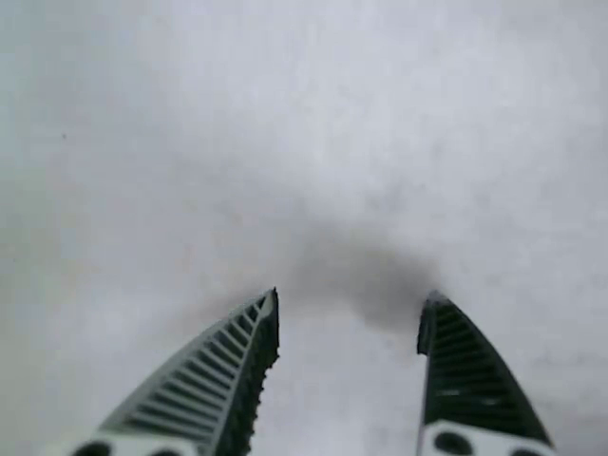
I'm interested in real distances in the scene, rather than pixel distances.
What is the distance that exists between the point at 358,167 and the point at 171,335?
2.98 inches

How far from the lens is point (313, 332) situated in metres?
0.131

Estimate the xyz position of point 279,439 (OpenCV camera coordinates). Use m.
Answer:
(-0.005, 0.070, 0.142)

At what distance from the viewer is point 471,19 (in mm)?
110

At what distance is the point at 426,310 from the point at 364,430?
48 mm

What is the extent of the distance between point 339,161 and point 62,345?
4.03 inches

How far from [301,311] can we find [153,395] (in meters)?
0.051

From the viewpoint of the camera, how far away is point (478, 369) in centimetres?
9.4

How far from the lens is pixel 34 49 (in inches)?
4.44

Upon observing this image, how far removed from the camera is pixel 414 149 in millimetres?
118

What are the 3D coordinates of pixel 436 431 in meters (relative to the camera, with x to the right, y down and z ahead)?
(0.026, 0.037, 0.078)

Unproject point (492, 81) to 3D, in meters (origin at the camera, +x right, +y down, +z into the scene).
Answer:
(0.052, -0.037, 0.113)

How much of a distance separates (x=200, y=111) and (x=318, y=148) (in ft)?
0.109

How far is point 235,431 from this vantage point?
87 mm

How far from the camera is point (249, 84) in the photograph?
114mm

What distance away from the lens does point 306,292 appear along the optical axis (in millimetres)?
128

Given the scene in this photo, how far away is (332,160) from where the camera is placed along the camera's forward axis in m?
0.119

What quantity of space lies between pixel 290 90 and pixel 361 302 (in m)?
0.064
